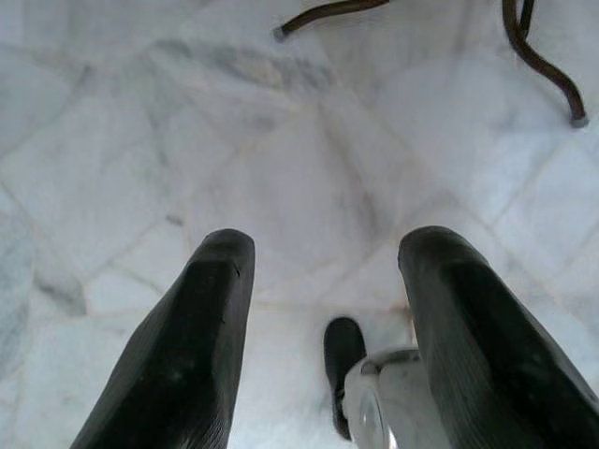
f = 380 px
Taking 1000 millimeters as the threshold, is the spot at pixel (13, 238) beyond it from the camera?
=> nope
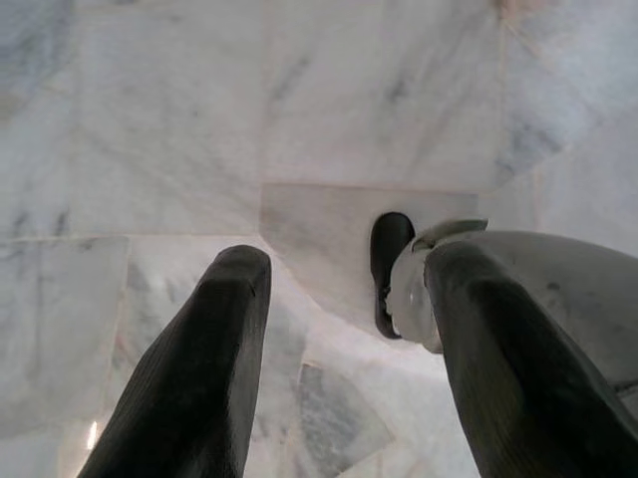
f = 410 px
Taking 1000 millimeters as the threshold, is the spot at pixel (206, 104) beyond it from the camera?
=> nope
